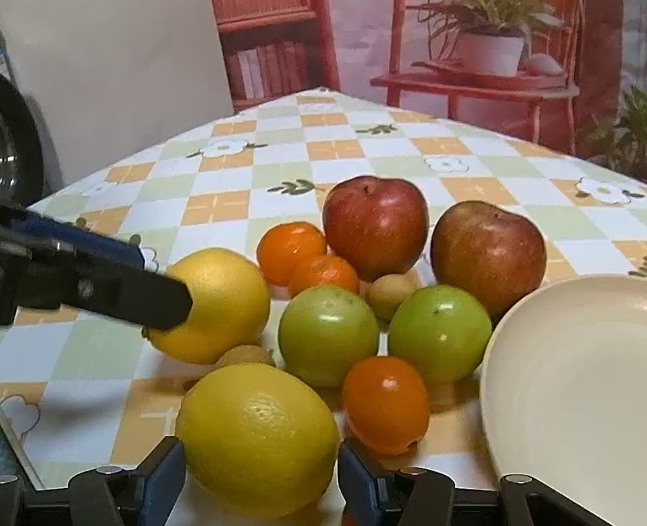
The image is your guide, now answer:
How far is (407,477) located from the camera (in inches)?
3.92

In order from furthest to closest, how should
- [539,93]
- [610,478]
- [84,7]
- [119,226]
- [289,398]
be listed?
[84,7] → [539,93] → [119,226] → [610,478] → [289,398]

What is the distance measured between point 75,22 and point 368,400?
4.273 ft

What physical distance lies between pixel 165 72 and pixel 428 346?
1.190 m

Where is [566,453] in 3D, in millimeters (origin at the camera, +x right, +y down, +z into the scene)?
(108, 77, 178)

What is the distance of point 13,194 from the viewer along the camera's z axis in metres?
1.065

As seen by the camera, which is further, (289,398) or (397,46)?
(397,46)

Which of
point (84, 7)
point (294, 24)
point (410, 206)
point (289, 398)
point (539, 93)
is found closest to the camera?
point (289, 398)

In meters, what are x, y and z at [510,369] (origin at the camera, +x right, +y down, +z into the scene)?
(0.087, 0.046, 0.206)

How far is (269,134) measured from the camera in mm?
549

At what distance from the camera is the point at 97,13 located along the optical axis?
3.448 feet

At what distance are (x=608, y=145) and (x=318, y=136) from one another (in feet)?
2.740

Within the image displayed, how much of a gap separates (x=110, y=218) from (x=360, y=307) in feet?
0.938

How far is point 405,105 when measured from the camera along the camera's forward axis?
954mm

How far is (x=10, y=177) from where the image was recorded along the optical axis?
3.491ft

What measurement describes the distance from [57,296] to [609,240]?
14.40 inches

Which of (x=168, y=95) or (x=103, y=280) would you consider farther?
(x=168, y=95)

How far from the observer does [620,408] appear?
19.4cm

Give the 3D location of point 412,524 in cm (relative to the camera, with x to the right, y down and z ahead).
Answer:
(1.7, 4.5, 7.4)

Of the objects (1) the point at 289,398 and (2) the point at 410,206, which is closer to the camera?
(1) the point at 289,398

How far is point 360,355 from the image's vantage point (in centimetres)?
21.0

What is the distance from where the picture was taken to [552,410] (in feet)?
0.648

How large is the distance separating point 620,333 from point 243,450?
218mm
